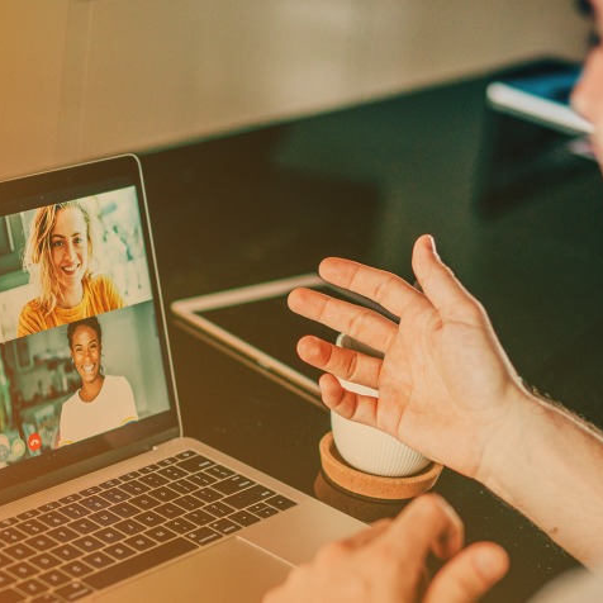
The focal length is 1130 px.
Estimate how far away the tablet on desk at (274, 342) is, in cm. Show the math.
Edges: (170, 303), (319, 387)
Real size: about 21.4 cm
Size in the image = sqrt((319 - 170)^2 + (387 - 303)^2) = 171 px
Distance = focal length * real size / size in the image = 1130 * 21.4 / 171 = 141.4 cm
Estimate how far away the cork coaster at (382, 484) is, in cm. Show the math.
Edges: (318, 446), (438, 481)
Real size: about 12.1 cm
Size in the image = sqrt((438 - 318)^2 + (481 - 446)^2) = 125 px
Distance = focal length * real size / size in the image = 1130 * 12.1 / 125 = 109.4 cm
